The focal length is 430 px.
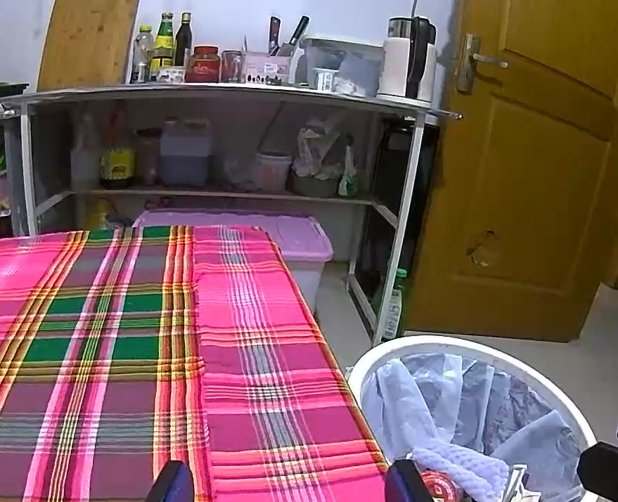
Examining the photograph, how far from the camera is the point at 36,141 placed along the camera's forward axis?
1.00 meters

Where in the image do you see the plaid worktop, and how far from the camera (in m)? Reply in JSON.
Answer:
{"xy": [17, 392], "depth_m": 0.242}

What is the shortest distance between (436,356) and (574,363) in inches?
52.59

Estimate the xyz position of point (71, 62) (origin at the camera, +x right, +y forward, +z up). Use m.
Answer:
(-0.758, 1.194, 0.681)

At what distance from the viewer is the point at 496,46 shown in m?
1.11

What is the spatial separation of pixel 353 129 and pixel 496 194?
0.50 m

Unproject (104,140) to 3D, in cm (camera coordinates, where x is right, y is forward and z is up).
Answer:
(-62.8, 123.5, 38.1)

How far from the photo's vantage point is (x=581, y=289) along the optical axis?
1.46 metres

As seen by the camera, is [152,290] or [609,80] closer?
[152,290]

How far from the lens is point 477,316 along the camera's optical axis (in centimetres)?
142.1

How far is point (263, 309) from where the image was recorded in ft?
1.29

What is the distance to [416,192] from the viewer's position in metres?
1.35

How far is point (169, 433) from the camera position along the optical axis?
23.2 cm

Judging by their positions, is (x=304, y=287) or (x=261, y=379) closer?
(x=261, y=379)

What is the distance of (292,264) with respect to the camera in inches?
42.48

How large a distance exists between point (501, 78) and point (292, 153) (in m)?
0.72

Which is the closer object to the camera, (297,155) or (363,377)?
(363,377)

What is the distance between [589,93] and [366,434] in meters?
1.47
